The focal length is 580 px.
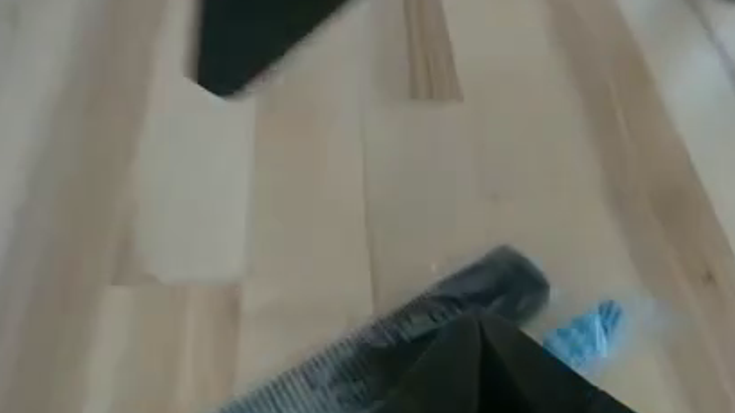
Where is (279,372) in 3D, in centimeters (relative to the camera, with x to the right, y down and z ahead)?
(-2.7, 5.1, 18.1)

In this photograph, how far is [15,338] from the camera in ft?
0.630

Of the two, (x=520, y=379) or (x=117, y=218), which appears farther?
(x=117, y=218)

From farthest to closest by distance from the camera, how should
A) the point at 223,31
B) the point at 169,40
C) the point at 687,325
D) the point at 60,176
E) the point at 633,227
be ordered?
the point at 169,40
the point at 60,176
the point at 633,227
the point at 687,325
the point at 223,31

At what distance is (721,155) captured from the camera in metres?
0.230

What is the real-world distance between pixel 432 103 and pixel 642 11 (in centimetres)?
13.2

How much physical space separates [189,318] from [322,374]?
4.9 cm

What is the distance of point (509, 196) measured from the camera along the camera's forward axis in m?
0.220

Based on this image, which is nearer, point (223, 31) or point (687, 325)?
point (223, 31)

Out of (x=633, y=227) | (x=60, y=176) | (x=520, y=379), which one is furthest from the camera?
(x=60, y=176)

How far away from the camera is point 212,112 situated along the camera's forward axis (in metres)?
0.251

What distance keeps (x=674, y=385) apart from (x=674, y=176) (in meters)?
0.090

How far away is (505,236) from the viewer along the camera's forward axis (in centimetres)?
20.9

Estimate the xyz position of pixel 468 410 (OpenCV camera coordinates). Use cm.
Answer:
(1.2, 2.4, 6.6)

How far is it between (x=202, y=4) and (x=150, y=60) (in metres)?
0.164

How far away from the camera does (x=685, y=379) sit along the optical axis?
173 mm

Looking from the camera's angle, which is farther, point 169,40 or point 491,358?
point 169,40

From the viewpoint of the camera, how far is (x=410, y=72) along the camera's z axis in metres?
0.264

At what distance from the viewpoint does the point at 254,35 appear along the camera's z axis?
12.2 centimetres

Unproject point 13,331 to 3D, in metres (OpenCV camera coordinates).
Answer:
(-0.111, 0.040, 0.194)

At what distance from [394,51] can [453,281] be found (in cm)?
12.6

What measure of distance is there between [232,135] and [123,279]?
0.072 m

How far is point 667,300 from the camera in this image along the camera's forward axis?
0.623 ft
